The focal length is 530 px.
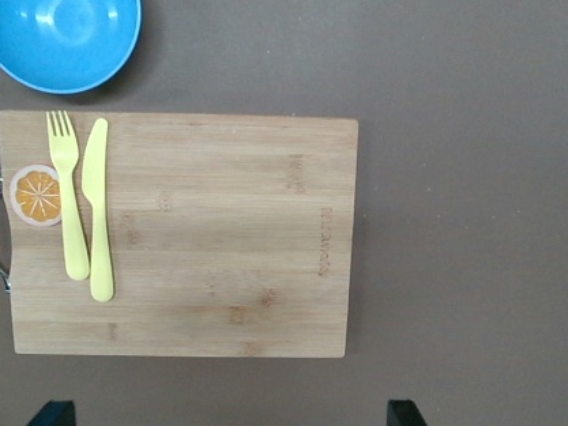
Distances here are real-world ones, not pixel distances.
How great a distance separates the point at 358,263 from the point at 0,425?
1.331 ft

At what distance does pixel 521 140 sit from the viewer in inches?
20.36

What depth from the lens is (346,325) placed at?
539 mm

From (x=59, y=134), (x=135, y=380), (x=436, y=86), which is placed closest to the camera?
(x=59, y=134)

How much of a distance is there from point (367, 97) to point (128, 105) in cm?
22.2

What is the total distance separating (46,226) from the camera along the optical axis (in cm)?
48.4

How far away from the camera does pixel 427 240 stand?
1.736 ft

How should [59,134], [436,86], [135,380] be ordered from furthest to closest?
[135,380], [436,86], [59,134]

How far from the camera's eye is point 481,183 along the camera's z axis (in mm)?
522

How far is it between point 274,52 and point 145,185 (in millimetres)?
172

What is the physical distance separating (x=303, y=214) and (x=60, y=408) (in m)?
0.372

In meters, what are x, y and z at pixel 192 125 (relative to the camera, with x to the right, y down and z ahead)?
(-0.084, -0.080, 0.479)

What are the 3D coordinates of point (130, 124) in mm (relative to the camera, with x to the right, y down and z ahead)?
(-140, -81, 475)

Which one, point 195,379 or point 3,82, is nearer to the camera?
point 3,82

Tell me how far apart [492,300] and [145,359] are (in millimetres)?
360

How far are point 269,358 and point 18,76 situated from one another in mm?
350

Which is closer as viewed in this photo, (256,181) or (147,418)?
(256,181)

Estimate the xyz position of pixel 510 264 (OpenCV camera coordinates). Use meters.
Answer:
(0.228, 0.052, 0.540)

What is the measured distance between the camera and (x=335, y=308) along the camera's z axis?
1.714 feet

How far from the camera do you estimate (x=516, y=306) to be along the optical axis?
54.9cm

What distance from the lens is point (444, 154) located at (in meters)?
0.514

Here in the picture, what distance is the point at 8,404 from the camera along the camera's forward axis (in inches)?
20.87

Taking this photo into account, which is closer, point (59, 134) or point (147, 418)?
point (59, 134)
